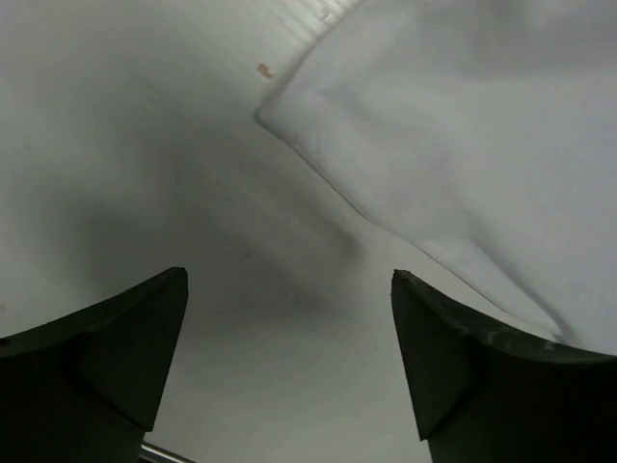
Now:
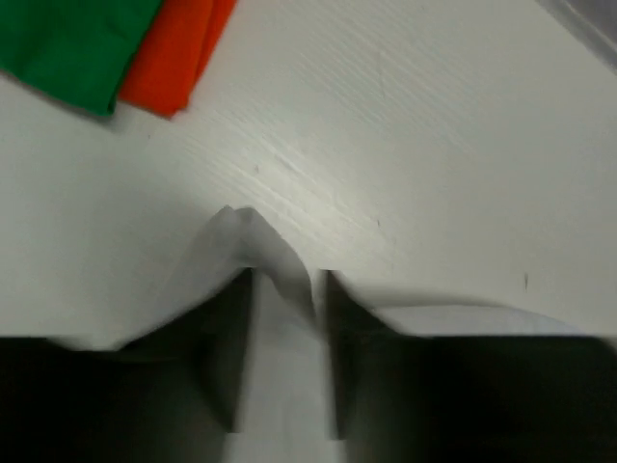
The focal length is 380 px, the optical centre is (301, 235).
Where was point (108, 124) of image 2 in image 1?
out of view
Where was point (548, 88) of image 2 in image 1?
out of view
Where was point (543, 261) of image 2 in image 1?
out of view
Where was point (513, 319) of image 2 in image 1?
out of view
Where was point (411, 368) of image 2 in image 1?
on the gripper
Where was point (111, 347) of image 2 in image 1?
on the gripper
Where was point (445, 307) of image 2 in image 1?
out of view
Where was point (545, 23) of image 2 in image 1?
out of view
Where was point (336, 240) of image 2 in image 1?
out of view
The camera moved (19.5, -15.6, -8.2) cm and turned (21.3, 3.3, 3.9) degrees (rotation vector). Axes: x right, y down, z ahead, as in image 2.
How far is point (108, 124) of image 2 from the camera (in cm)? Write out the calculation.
Match in image 1: out of view, so can't triangulate
Depth: about 23.7 cm
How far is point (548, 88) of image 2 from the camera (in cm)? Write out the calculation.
Match in image 1: out of view, so can't triangulate
Depth: about 27.9 cm
